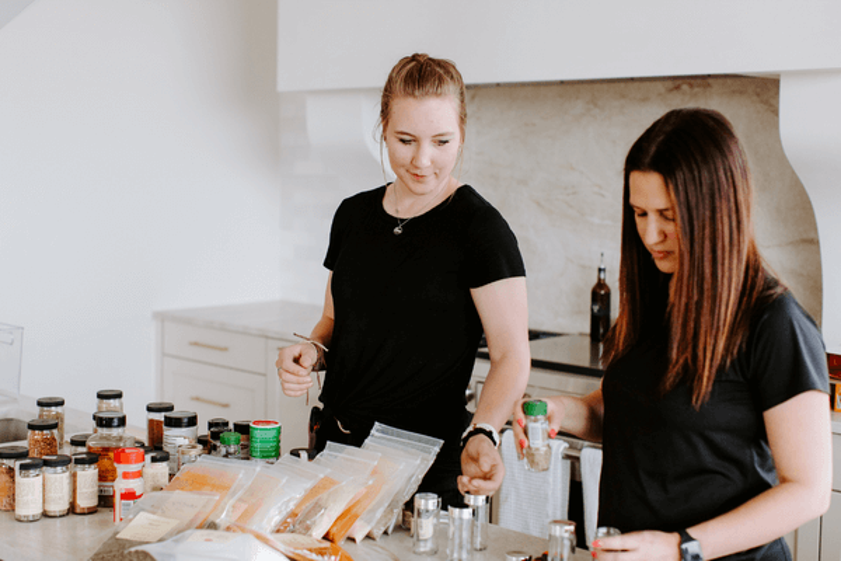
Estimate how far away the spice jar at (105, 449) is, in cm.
162.7
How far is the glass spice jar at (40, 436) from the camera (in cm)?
169.0
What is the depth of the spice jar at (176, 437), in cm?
165.3
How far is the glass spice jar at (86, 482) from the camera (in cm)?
150.0
